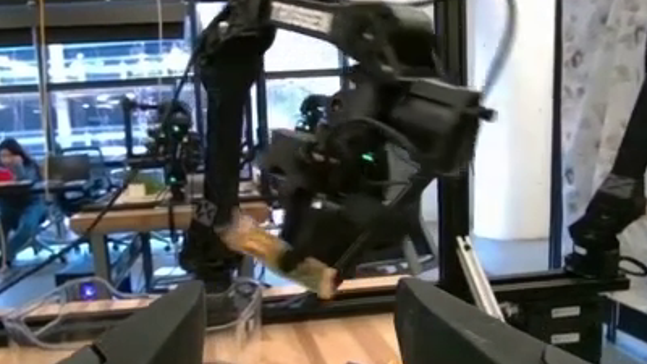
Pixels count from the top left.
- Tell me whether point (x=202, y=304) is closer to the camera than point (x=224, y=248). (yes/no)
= Yes.
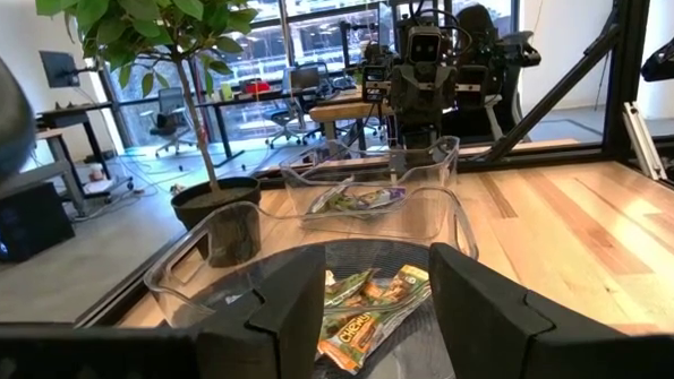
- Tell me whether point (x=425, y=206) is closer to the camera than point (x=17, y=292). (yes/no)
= Yes.
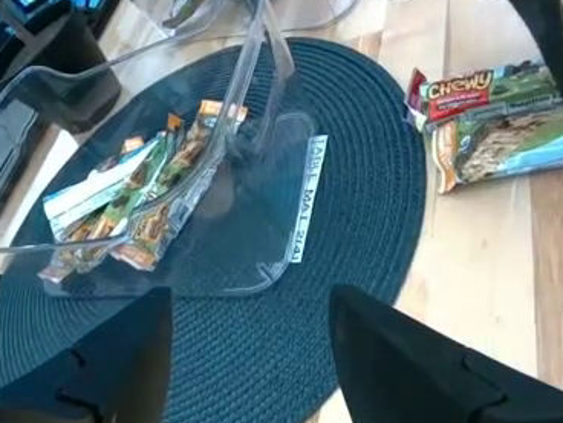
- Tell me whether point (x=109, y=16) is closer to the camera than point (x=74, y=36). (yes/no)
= No.
